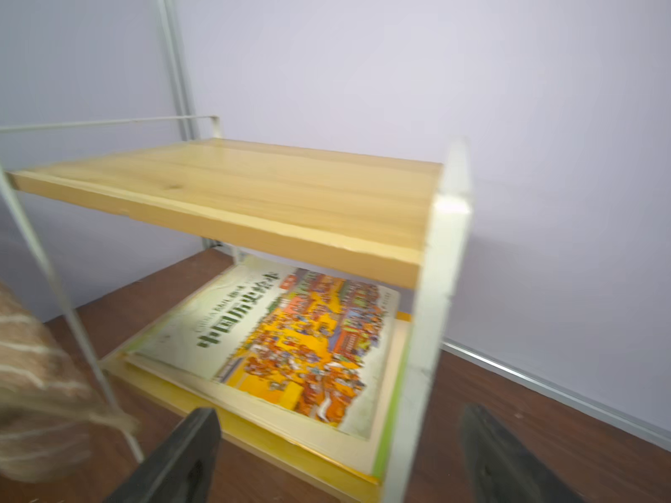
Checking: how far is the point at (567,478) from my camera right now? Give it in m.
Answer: ~0.387 m.
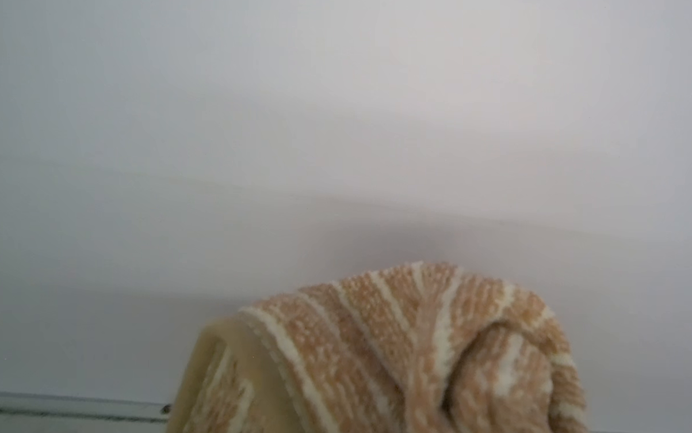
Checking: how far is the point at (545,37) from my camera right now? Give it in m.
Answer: ~0.200 m.
